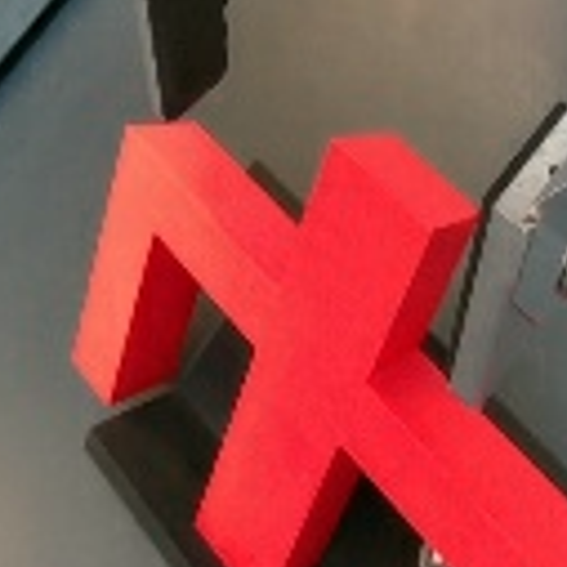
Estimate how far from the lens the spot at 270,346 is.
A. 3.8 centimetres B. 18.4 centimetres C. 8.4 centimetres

B

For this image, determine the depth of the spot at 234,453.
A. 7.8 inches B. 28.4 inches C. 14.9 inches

A

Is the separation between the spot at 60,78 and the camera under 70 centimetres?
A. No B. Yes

B

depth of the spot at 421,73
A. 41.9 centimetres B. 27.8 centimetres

B

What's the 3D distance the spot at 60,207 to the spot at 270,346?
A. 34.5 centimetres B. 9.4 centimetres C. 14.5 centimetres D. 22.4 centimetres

C

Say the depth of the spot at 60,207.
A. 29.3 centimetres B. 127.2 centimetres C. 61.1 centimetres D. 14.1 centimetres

A

